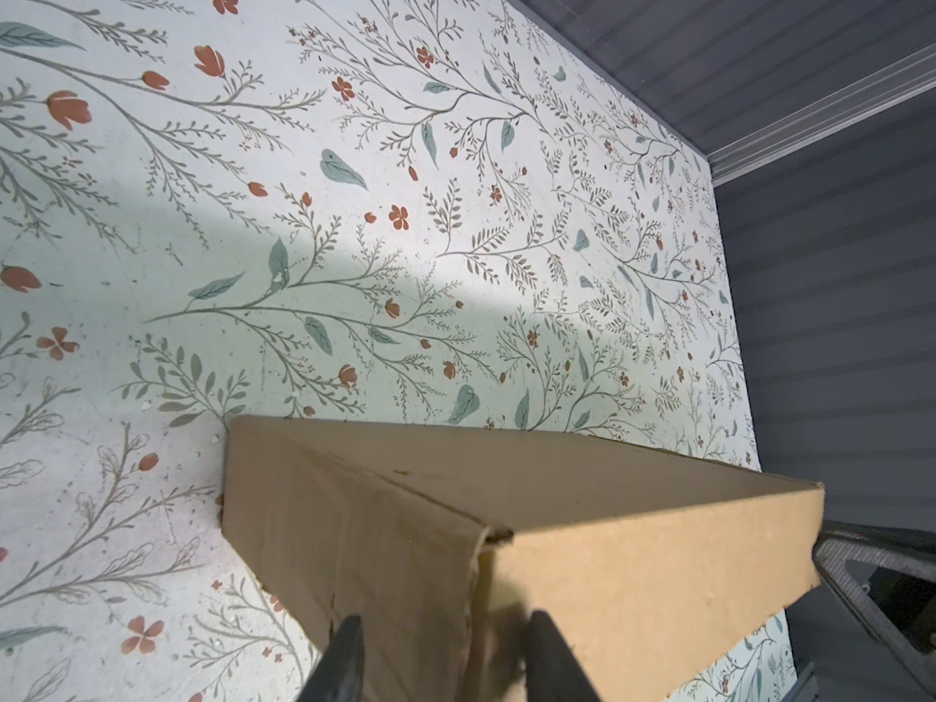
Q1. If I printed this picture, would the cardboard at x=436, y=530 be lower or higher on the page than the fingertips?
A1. Higher

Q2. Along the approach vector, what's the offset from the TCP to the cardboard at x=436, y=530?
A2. Around 1.5 cm

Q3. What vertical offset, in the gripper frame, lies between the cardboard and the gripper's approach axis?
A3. Up 1.4 cm

